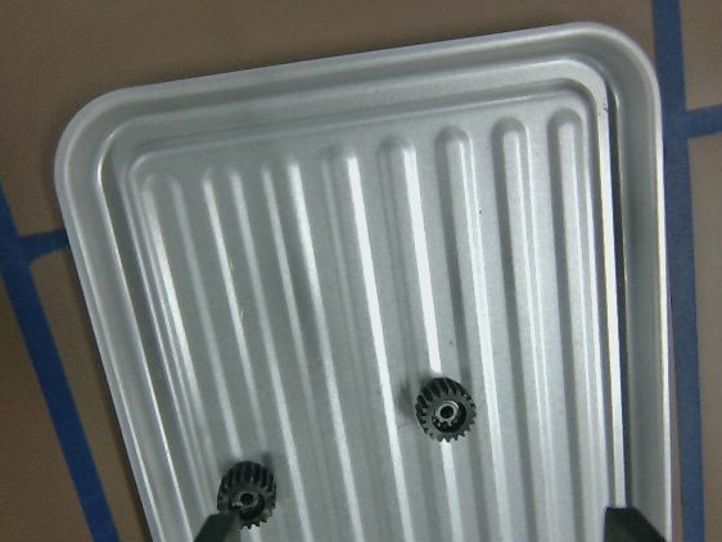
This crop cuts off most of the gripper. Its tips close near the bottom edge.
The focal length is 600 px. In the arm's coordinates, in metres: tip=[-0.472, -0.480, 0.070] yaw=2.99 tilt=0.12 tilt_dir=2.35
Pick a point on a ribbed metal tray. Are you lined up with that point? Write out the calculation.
Ribbed metal tray: at (307, 238)
Where the gripper would land: (386, 422)
Error right in the image ≈ -0.027 m
Error up in the image ≈ 0.073 m
Image right, in the arm's axes = (cos(yaw), sin(yaw)) = (cos(2.99), sin(2.99)) = (-0.989, 0.151)
Image up, in the arm's axes = (-sin(yaw), cos(yaw)) = (-0.151, -0.989)
Move = error right × image right + error up × image up = -0.027 × (-0.989, 0.151) + 0.073 × (-0.151, -0.989) = (0.016, -0.076) m
Target = tip + move = (-0.472, -0.480) + (0.016, -0.076) = (-0.456, -0.556) m
Length of the move = √(0.016² + (-0.076)²) = 0.078 m
Lined up (within 0.02 m)? 0.078 ≥ 0.02, so no
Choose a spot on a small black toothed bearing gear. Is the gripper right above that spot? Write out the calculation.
Small black toothed bearing gear: at (247, 493)
Where the gripper would land: (386, 422)
Error right in the image ≈ -0.054 m
Error up in the image ≈ -0.021 m
Image right, in the arm's axes = (cos(yaw), sin(yaw)) = (cos(2.99), sin(2.99)) = (-0.989, 0.151)
Image up, in the arm's axes = (-sin(yaw), cos(yaw)) = (-0.151, -0.989)
Move = error right × image right + error up × image up = -0.054 × (-0.989, 0.151) + (-0.021) × (-0.151, -0.989) = (0.057, 0.013) m
Target = tip + move = (-0.472, -0.480) + (0.057, 0.013) = (-0.415, -0.467) m
Length of the move = √(0.057² + 0.013²) = 0.058 m
Lined up (within 0.02 m)? 0.058 ≥ 0.02, so no
